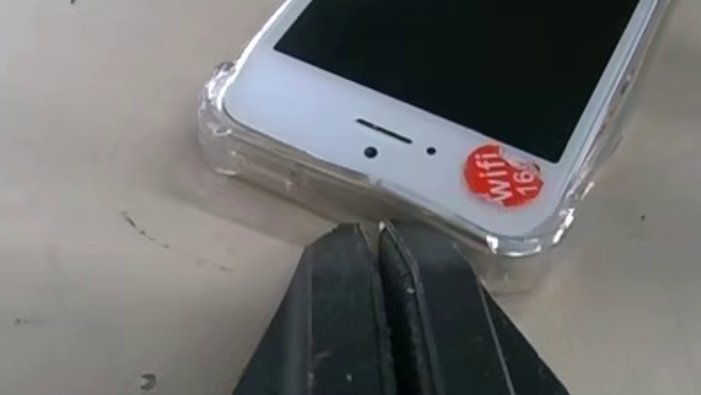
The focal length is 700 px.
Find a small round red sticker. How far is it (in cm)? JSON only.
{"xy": [507, 181], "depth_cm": 10.0}
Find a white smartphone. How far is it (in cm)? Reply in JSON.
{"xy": [446, 64], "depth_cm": 11.2}
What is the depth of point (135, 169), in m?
0.12
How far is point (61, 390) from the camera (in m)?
0.10
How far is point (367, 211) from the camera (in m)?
0.11
